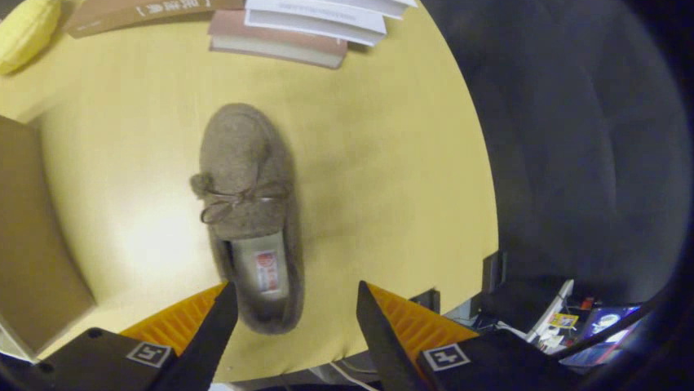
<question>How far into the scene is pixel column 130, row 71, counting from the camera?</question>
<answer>Its depth is about 20.6 cm.</answer>
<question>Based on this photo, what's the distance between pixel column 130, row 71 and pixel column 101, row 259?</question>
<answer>Estimated: 25.8 cm.</answer>
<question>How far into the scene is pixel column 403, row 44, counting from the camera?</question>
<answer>Depth: 36.3 cm.</answer>
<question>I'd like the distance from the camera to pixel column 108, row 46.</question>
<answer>18.5 cm or so.</answer>
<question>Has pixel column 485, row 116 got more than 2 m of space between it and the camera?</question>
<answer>No</answer>
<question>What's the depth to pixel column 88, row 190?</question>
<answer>Around 18.8 cm.</answer>
